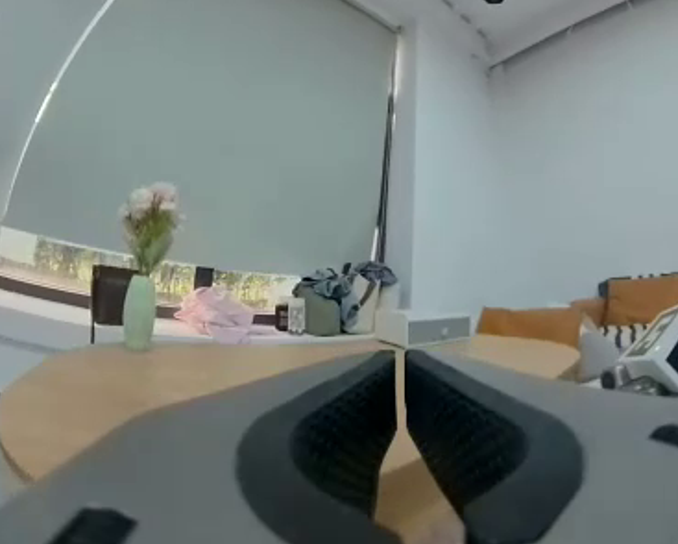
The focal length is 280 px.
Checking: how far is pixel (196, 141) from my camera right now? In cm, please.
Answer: ~109.1 centimetres
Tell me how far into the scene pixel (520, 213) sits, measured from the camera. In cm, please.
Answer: ~177.6 centimetres
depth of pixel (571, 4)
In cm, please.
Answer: ~106.4 centimetres
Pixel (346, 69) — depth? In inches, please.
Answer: ~56.6 inches
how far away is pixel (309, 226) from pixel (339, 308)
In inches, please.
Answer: ~17.5 inches
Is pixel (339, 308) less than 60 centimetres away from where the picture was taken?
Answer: No
